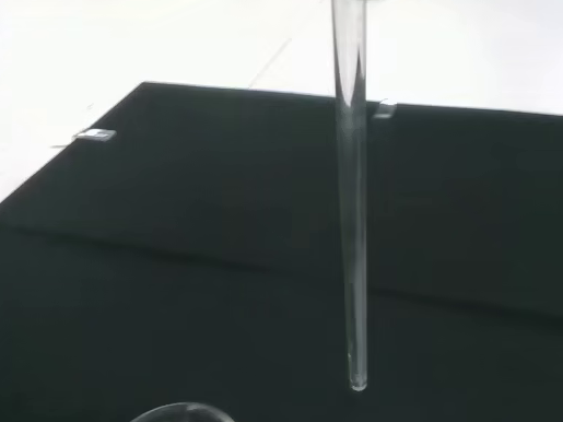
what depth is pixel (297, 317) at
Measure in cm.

Somewhere near 54.7 centimetres.

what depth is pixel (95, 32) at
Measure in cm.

Somewhere near 328.5 centimetres.

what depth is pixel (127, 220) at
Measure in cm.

Somewhere near 68.3 centimetres.

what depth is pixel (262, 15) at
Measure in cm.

Somewhere near 328.8 centimetres.

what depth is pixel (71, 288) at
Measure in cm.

Somewhere near 60.1 centimetres.

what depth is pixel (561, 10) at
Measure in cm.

Somewhere near 298.1 centimetres.

